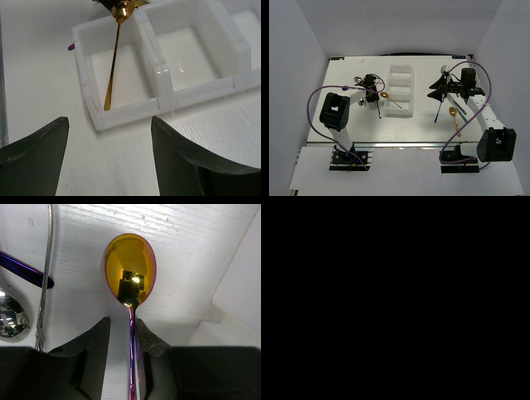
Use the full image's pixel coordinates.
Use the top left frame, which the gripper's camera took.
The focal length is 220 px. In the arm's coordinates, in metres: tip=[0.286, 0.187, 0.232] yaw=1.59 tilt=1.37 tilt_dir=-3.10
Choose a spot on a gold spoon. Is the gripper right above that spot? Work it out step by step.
Gold spoon: pixel (114, 55)
Where the gripper would land: (134, 174)
Error right in the image ≈ -0.028 m
Error up in the image ≈ 0.206 m
Image right, in the arm's axes = (cos(yaw), sin(yaw)) = (cos(1.59), sin(1.59)) = (-0.019, 1.000)
Image up, in the arm's axes = (-sin(yaw), cos(yaw)) = (-1.000, -0.019)
Move = error right × image right + error up × image up = -0.028 × (-0.019, 1.000) + 0.206 × (-1.000, -0.019) = (-0.205, -0.032) m
Target = tip + move = (0.286, 0.187) + (-0.205, -0.032) = (0.081, 0.155) m
Length of the move = √((-0.205)² + (-0.032)²) = 0.207 m
Lined up (within 0.02 m)? 0.207 ≥ 0.02, so no
